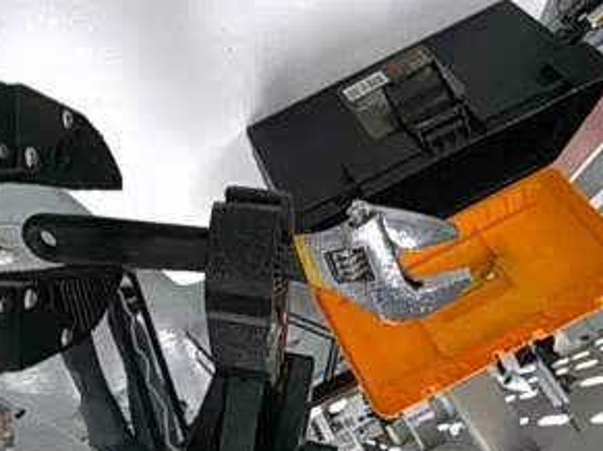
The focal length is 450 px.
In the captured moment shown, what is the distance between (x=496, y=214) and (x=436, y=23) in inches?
10.82

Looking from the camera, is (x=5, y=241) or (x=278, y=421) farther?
(x=5, y=241)

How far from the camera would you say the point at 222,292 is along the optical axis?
16.4 cm

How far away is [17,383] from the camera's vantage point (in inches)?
92.12

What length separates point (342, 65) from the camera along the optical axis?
48.4 centimetres

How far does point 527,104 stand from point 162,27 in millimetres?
340

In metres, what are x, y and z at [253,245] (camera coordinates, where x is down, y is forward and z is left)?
(0.007, 0.165, 0.018)

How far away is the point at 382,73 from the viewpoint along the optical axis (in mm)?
491

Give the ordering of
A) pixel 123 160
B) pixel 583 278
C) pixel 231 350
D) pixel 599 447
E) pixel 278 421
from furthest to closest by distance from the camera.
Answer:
pixel 599 447 → pixel 583 278 → pixel 123 160 → pixel 278 421 → pixel 231 350

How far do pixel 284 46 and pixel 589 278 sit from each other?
464 mm

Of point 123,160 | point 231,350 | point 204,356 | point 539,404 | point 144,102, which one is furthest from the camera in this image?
point 539,404

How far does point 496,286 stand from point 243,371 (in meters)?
0.480

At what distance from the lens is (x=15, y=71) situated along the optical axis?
31.8 cm

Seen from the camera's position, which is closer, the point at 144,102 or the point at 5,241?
the point at 144,102

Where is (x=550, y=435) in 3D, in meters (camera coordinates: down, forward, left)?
(3.287, 7.283, -3.849)

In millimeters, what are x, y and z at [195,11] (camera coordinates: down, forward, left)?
(-171, 351, 85)

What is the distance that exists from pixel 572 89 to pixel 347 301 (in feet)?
1.111

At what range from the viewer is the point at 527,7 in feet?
1.817

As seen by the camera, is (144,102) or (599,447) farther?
(599,447)

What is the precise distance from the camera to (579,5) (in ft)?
6.658

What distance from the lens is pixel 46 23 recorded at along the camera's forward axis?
0.302 metres

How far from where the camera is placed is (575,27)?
212.0 centimetres

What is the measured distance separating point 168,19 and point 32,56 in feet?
0.349
